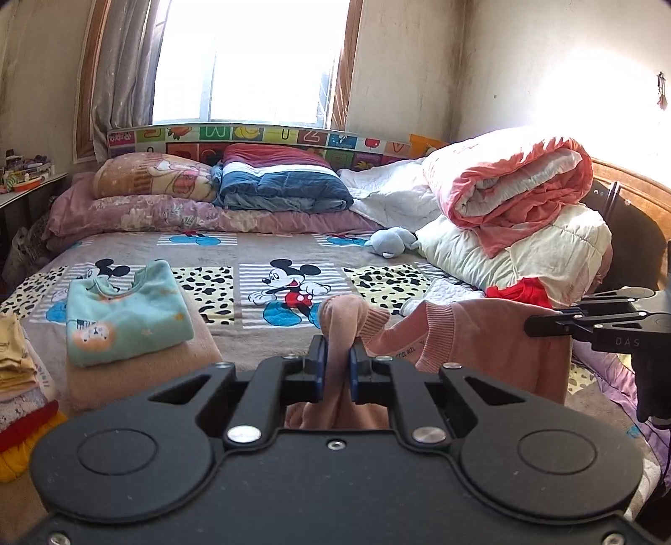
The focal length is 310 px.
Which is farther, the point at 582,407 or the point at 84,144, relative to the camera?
the point at 84,144

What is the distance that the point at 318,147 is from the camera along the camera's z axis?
1625 millimetres

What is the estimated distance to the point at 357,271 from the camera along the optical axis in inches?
38.95

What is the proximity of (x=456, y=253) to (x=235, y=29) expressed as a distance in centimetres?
161.4

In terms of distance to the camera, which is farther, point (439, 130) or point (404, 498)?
point (439, 130)

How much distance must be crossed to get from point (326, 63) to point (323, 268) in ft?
4.27

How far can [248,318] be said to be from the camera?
695mm

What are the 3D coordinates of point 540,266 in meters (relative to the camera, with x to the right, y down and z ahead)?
(0.582, -0.011, 0.763)

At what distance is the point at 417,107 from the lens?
5.634 ft

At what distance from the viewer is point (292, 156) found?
1462 millimetres

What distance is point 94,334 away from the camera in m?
0.32

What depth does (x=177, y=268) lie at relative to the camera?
0.86 m

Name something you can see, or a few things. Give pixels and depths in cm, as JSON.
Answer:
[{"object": "Mickey Mouse blanket", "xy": [289, 294], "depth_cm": 82.1}, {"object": "teal shirt", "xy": [122, 319], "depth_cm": 35.0}, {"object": "pink sweatshirt", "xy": [482, 340], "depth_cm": 19.9}]

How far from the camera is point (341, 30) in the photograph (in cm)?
138.9

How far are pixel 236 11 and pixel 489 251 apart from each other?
68.63 inches

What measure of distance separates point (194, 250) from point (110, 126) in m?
0.97

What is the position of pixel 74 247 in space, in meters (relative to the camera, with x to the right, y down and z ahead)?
(-1.020, -0.090, 0.892)

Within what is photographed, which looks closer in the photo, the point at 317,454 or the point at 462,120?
the point at 317,454
